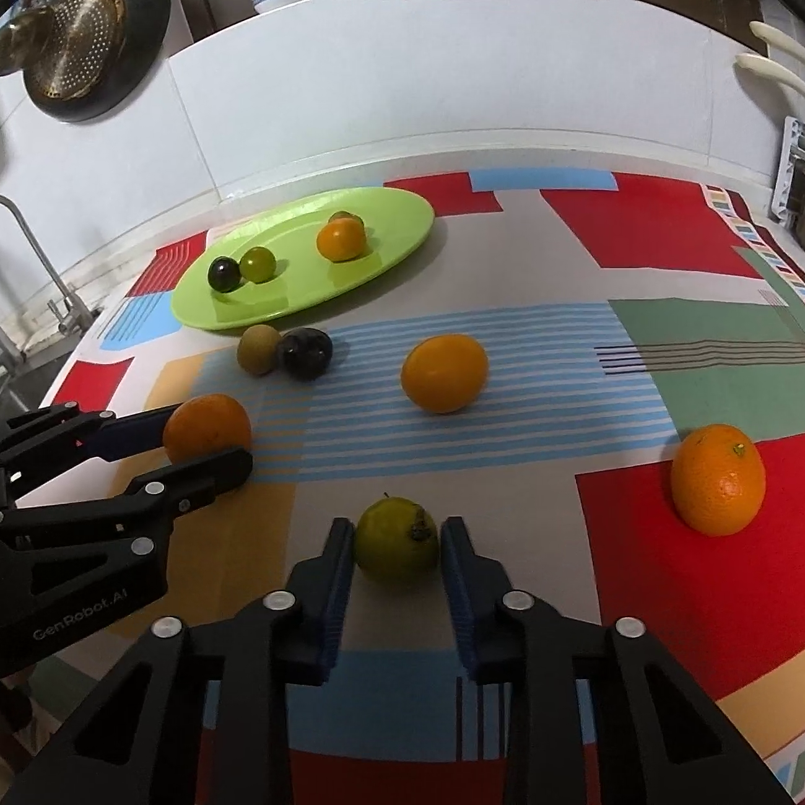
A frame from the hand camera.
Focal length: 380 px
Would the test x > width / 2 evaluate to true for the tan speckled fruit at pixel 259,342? no
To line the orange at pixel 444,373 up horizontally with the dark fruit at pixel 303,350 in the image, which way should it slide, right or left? left
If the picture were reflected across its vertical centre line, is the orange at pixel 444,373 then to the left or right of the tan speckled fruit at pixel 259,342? left
